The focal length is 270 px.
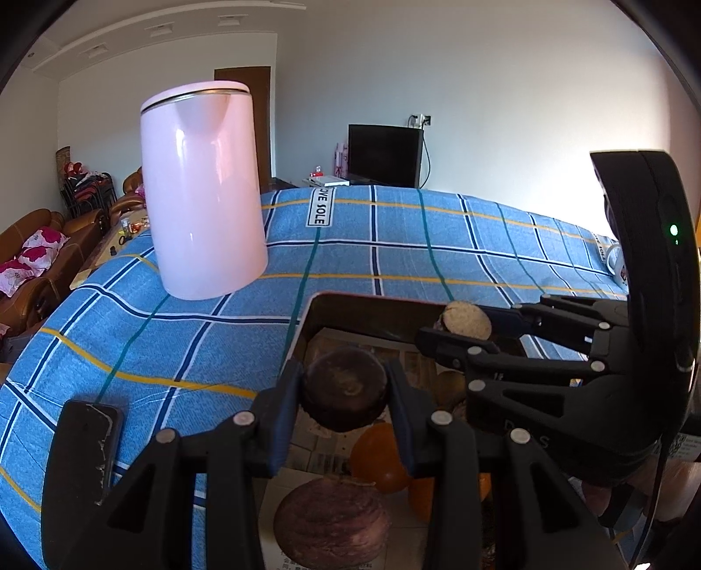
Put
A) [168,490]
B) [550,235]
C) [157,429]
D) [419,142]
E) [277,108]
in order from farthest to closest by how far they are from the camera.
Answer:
[277,108], [419,142], [550,235], [157,429], [168,490]

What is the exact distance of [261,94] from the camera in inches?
123.30

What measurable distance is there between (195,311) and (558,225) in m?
0.64

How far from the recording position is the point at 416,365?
0.636 feet

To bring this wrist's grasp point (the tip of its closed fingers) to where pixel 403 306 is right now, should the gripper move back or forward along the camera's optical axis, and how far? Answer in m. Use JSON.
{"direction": "forward", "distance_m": 0.059}

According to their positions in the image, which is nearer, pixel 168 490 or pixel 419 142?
pixel 168 490

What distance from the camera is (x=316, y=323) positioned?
0.668 feet

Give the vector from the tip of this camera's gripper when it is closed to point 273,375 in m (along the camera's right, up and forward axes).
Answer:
(-0.049, -0.019, 0.051)

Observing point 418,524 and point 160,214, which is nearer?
point 418,524

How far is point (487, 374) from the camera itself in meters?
0.10

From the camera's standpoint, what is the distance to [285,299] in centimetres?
25.9

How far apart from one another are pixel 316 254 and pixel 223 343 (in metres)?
0.18

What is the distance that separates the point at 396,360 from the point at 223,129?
233 mm

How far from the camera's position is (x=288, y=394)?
93mm

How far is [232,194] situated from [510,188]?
4.727 feet

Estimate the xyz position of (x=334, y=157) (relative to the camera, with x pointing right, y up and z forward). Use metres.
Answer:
(-0.077, 1.375, 2.320)

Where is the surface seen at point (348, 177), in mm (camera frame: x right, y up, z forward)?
(50, 1023, 2080)

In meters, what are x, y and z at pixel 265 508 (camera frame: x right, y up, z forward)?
(-0.041, -0.110, 0.106)

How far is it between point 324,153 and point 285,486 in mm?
3000

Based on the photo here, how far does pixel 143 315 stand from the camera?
0.23 m

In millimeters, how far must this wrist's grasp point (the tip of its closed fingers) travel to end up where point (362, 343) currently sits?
80

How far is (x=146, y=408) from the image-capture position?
14.4 cm

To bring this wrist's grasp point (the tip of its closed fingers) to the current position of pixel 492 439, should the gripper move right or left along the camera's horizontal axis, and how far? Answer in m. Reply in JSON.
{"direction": "right", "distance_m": 0.048}

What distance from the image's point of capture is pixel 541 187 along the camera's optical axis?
982 millimetres

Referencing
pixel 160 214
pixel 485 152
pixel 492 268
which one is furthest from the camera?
pixel 485 152

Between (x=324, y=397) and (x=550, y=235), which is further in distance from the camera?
(x=550, y=235)

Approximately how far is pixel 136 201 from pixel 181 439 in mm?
3353
